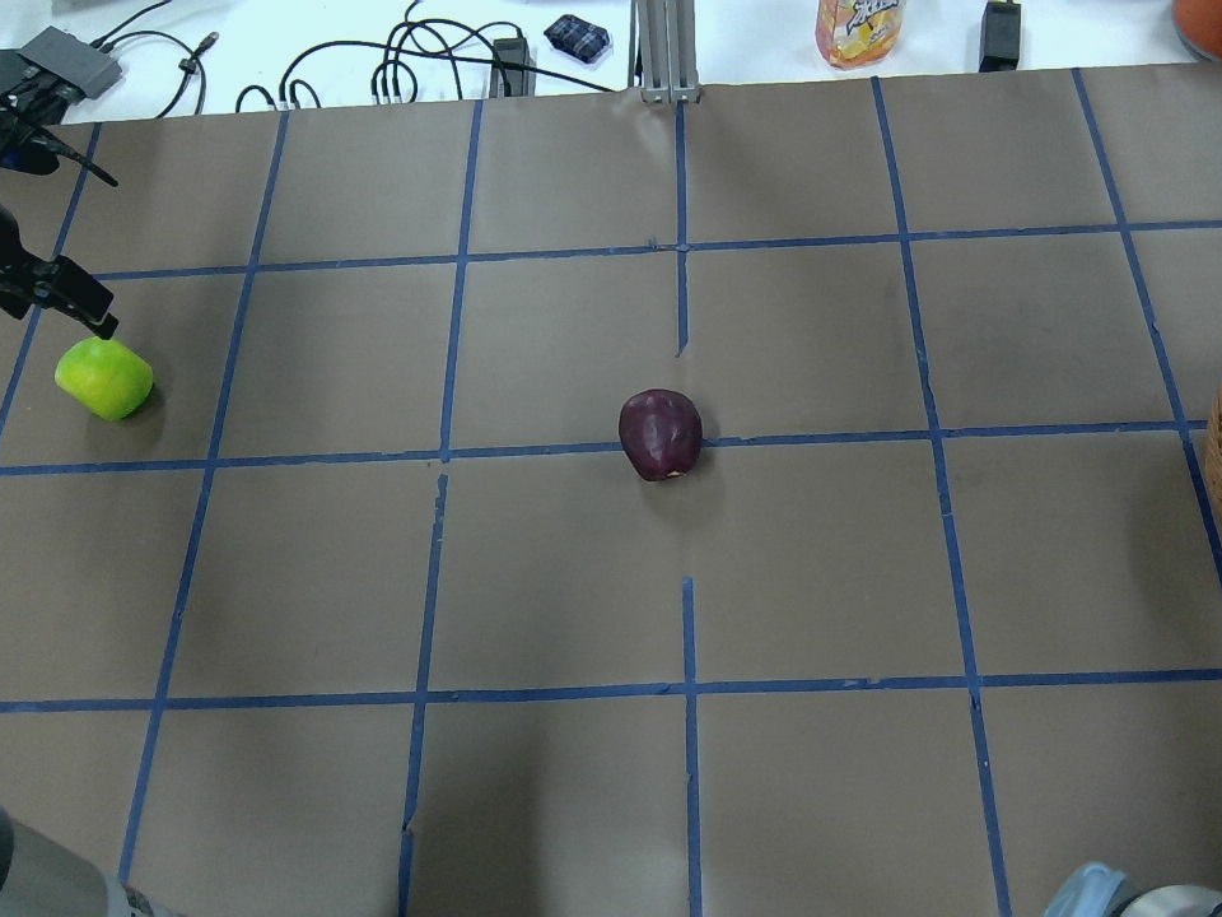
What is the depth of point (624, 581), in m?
0.830
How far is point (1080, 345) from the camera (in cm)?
90.5
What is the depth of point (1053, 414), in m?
0.873
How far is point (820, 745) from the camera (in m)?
0.763
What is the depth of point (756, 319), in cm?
94.2
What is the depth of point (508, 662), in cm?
80.2
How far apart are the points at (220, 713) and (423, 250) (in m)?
0.521
